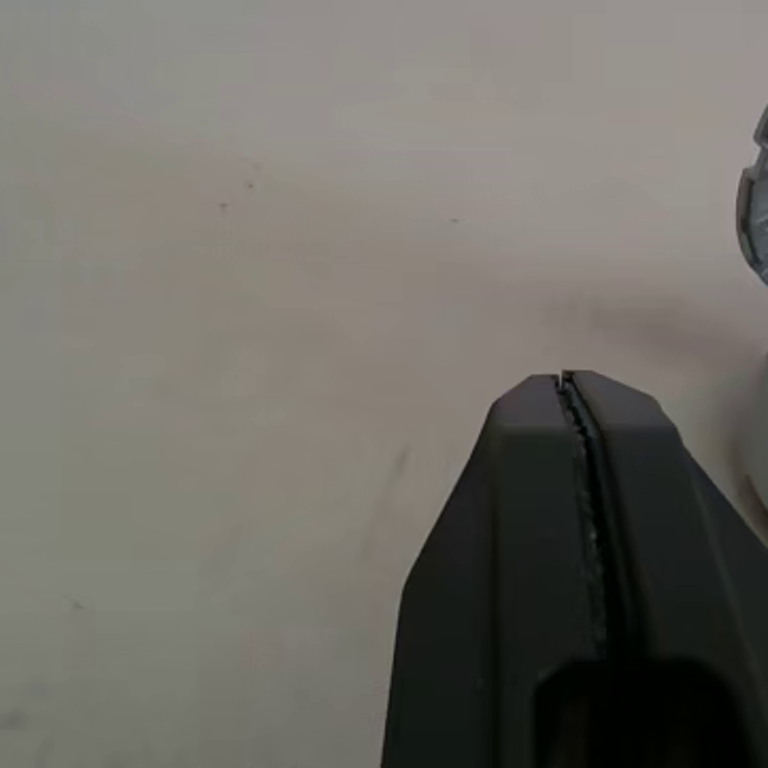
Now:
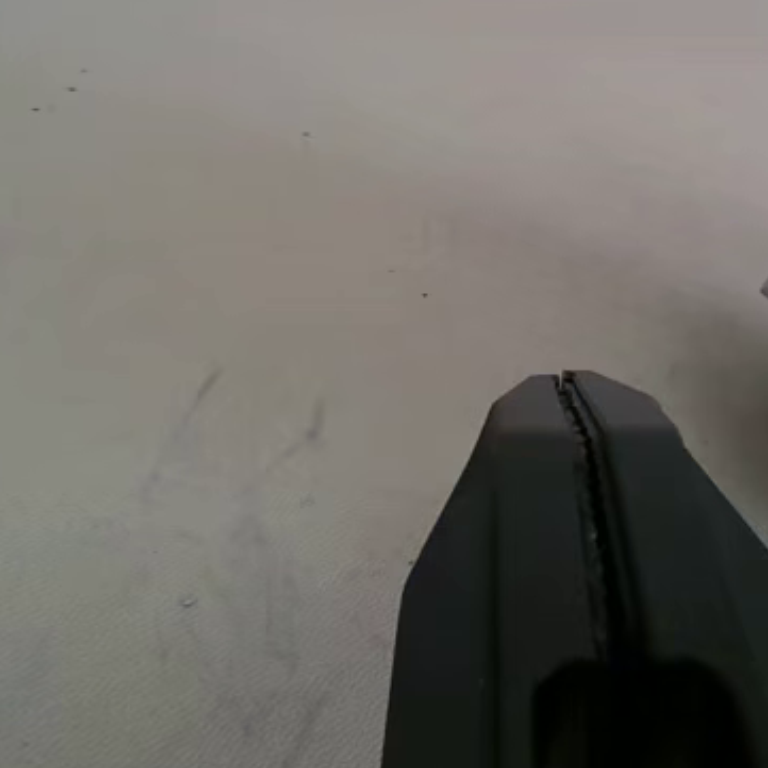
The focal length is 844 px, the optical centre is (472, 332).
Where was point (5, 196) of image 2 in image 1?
[185, 290]
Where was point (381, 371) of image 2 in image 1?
hidden
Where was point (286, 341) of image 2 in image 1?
[435, 421]
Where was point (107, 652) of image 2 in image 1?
[307, 704]
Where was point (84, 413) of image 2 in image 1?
[268, 489]
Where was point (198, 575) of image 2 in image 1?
[378, 637]
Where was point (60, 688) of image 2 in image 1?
[271, 734]
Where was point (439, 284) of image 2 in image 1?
[568, 365]
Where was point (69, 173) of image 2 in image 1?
[236, 267]
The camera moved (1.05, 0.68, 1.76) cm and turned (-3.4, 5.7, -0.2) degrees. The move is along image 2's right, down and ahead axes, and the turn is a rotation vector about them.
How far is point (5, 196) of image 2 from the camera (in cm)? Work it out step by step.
Same point in image 1: (185, 290)
Lens distortion: too large to triangulate
Estimated depth ~ 18.0 cm
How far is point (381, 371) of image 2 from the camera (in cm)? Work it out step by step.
Same point in image 1: hidden, so can't triangulate
Estimated depth ~ 16.9 cm
